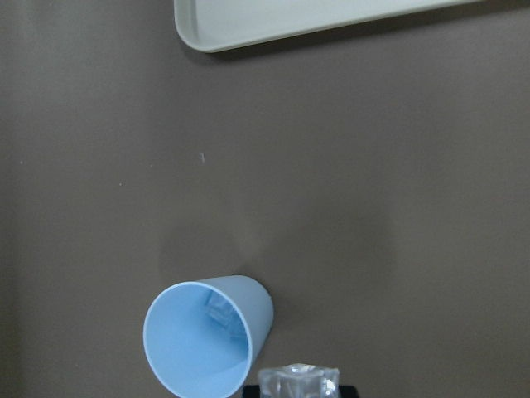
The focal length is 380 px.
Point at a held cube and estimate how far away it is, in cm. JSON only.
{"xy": [298, 382], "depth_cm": 13.7}
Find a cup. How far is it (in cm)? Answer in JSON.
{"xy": [206, 336], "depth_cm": 30.1}
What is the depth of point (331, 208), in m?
0.299
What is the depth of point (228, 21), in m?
0.327
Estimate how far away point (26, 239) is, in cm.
39.3
